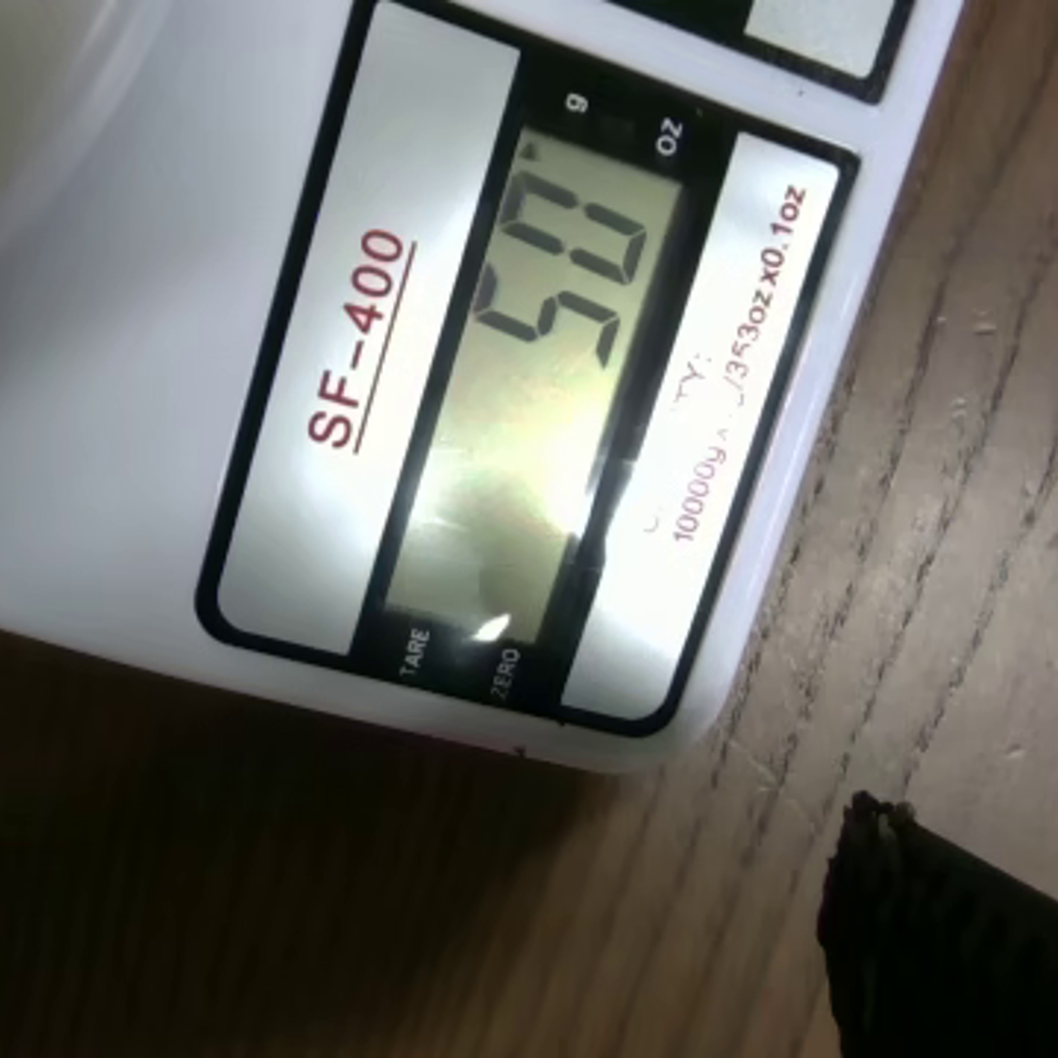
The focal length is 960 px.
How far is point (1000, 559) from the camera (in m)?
0.125
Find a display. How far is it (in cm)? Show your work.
Location: (583, 218)
Edges: (467, 626), (602, 157)
Size in pixels = sqrt((602 - 467)^2 + (626 - 157)^2) = 488 px
True size: about 5.1 cm
Depth = focal length * true size / size in pixels = 960 * 5.1 / 488 = 10.0 cm
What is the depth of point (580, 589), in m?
0.106
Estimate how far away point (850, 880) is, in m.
0.098
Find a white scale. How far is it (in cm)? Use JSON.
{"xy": [336, 442], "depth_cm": 9.9}
